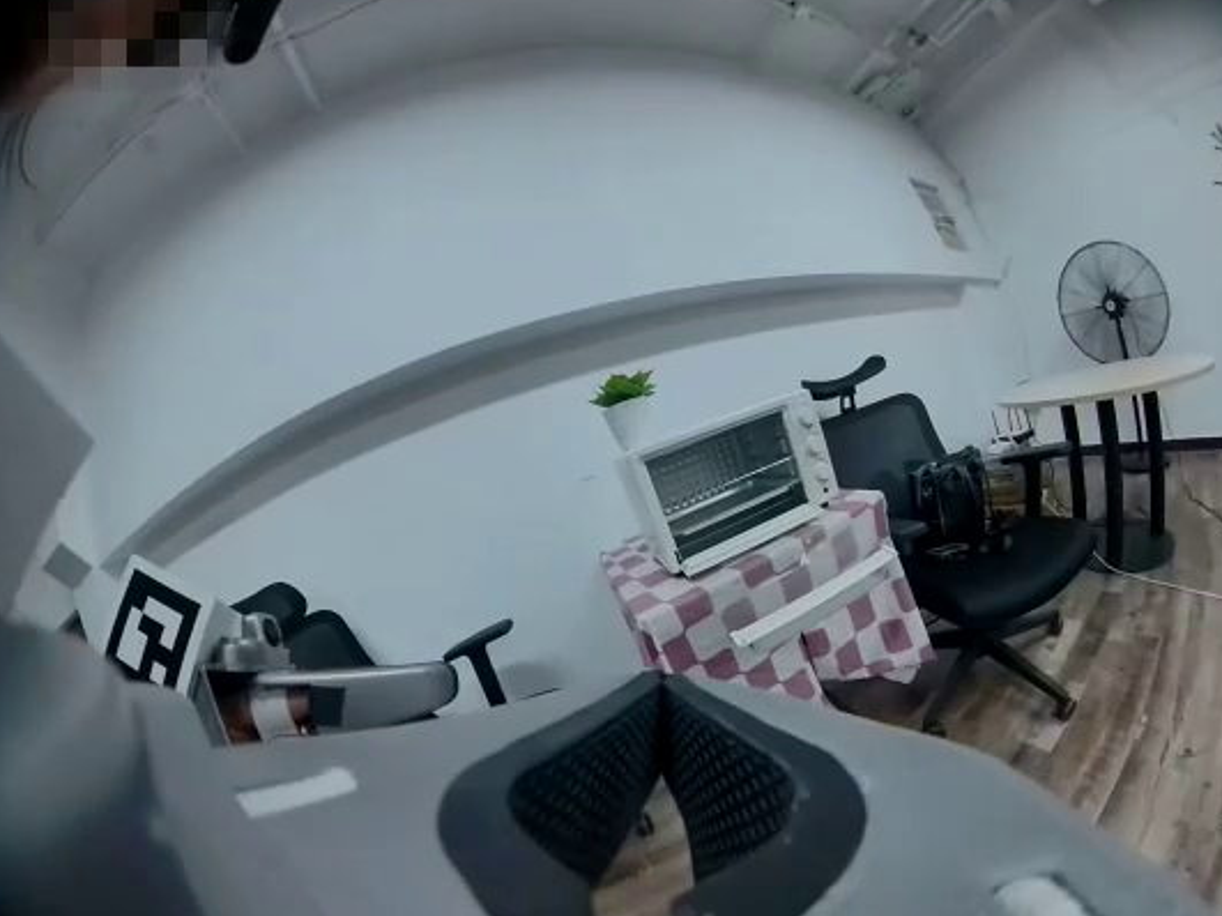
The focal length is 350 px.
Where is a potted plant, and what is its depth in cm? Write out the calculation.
Location: (624, 392)
Edges: (622, 373), (622, 447)
Size in the image = 447 - 373 = 74 px
Real size ~ 15.2 cm
Depth = focal length * real size / size in the image = 350 * 15.2 / 74 = 71.9 cm
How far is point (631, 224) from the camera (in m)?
0.98
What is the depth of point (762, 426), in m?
0.73
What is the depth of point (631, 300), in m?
1.01
